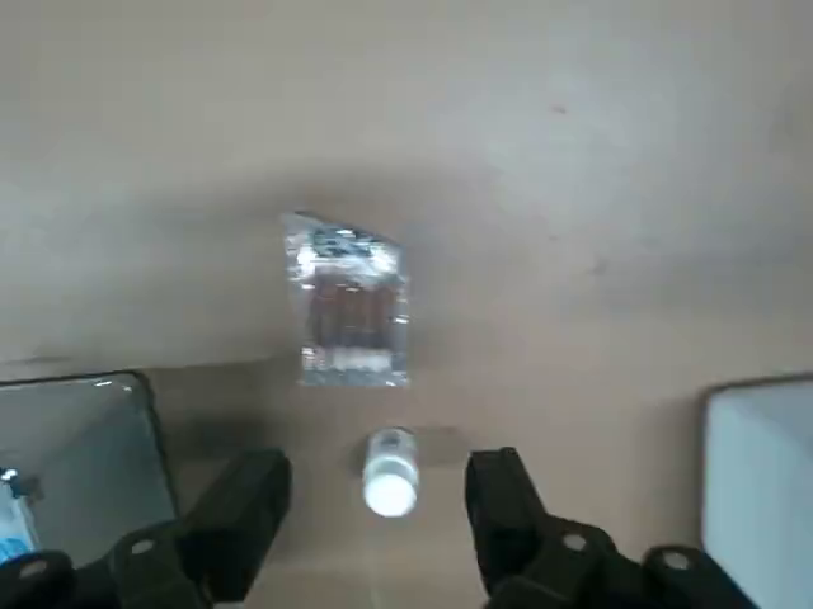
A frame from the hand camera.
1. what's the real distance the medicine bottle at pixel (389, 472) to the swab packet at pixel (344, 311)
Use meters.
0.107 meters
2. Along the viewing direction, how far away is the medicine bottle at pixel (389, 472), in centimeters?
29.9 centimeters
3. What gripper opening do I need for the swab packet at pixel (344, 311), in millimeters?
75 millimeters
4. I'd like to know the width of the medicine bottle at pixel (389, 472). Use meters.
0.036 meters
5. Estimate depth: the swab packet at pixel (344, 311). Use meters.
0.329 meters
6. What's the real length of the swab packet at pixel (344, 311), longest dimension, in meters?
0.110 meters
